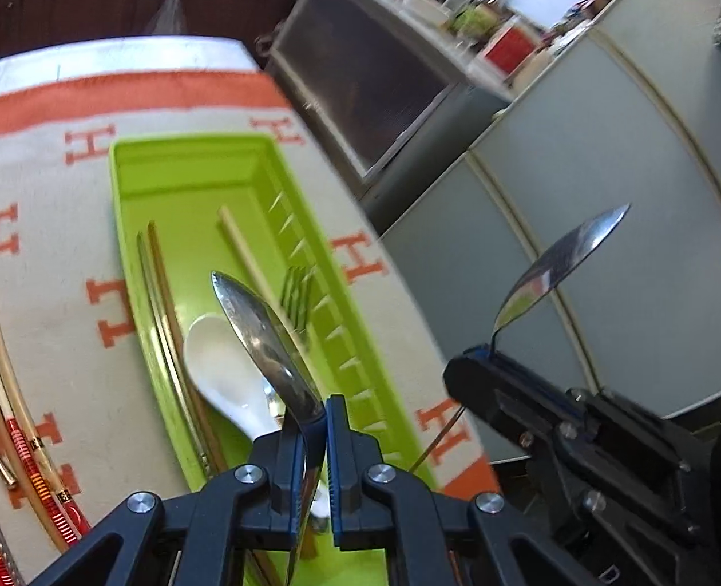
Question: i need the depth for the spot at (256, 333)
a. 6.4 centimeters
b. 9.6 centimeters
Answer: b

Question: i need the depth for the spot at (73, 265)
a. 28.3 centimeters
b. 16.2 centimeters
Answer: b

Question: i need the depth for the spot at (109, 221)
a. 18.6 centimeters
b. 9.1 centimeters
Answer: a

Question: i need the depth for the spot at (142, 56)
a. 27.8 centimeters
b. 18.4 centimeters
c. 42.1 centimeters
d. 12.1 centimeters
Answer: a

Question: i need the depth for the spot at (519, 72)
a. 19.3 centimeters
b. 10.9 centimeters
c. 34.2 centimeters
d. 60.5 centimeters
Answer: d

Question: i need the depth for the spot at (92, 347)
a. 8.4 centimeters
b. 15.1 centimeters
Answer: b

